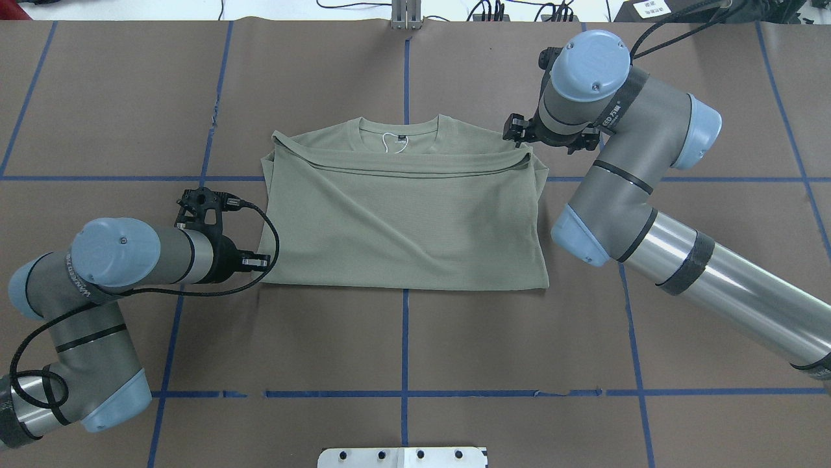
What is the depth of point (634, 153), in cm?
50.9
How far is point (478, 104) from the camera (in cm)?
96.9
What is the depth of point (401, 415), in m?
0.744
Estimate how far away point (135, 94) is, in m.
0.969
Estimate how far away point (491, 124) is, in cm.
94.3
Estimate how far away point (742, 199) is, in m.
0.893
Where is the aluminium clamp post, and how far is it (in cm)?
(406, 13), 99.0 cm
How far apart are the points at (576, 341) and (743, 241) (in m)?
0.388
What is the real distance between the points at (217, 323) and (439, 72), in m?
0.674
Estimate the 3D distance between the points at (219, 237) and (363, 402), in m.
0.352
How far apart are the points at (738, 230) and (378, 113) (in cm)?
73.9
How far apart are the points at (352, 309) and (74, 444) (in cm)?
48.2
